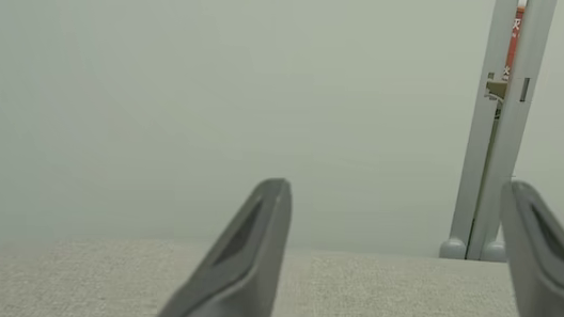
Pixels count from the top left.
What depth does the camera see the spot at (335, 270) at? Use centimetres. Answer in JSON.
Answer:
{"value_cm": 45.0}
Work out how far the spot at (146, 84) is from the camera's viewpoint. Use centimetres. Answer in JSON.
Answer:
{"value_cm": 74.0}
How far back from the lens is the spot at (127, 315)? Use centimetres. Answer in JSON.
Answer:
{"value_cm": 38.0}
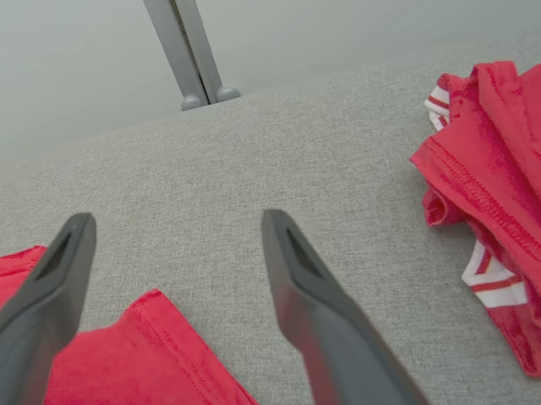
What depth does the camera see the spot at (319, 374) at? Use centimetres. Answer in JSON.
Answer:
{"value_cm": 7.9}
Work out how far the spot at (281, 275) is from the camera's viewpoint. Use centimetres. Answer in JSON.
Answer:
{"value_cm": 9.3}
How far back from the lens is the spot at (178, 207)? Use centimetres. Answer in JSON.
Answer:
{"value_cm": 31.5}
